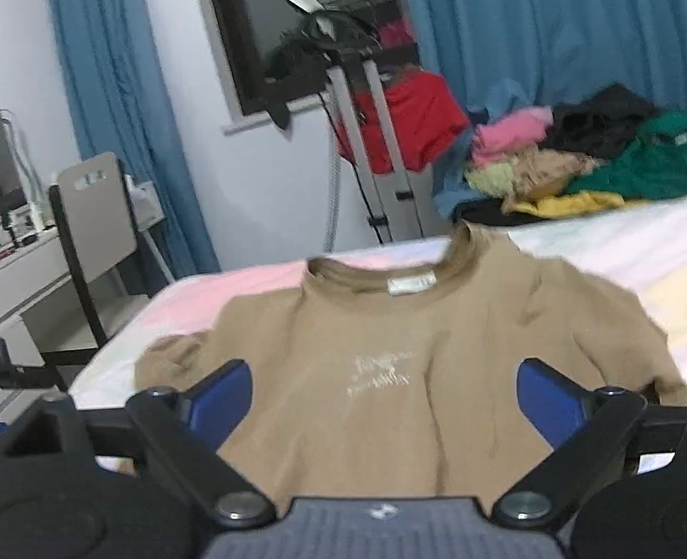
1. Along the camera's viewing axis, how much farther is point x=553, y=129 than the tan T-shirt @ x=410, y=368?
2.7 ft
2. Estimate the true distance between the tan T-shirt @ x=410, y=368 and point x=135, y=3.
6.4 ft
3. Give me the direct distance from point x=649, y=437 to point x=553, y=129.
4.4 ft
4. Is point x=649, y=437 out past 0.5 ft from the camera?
no
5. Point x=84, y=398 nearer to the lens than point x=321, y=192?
yes
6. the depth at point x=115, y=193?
4.8 ft
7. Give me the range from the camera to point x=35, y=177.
5.4 ft
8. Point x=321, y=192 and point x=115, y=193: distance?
2.5 ft
